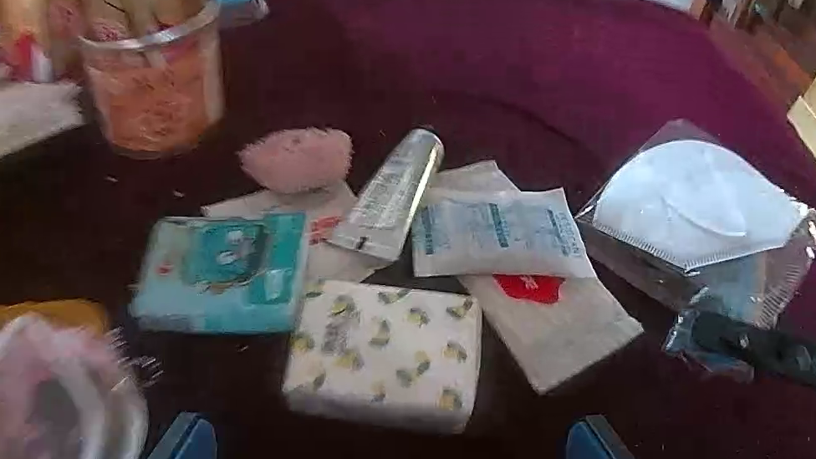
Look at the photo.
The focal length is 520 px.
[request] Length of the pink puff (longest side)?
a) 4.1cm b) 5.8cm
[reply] b)
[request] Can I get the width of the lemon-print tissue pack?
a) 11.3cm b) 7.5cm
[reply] b)
